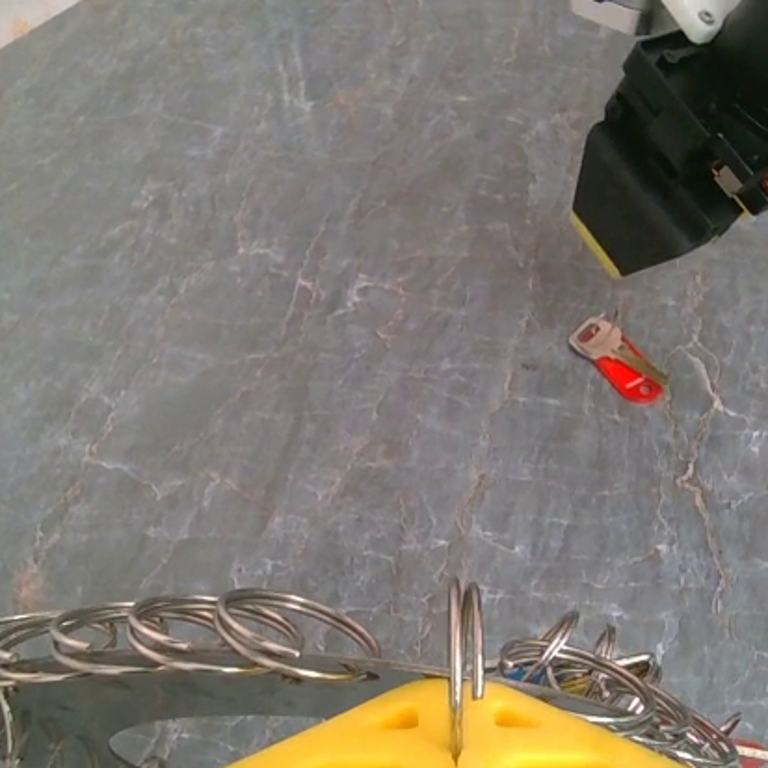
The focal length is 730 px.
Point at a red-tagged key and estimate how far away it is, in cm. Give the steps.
Location: (597, 339)
Edge pixels: (583, 326), (657, 397)
Apparent size = √((657 - 583)² + (397 - 326)²) = 103 px
Actual size ≈ 5.2 cm
Distance = focal length × actual size / apparent size = 730 × 5.2 / 103 = 36.9 cm
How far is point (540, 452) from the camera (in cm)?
32.8
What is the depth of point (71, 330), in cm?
37.4
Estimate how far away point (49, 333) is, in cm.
37.2
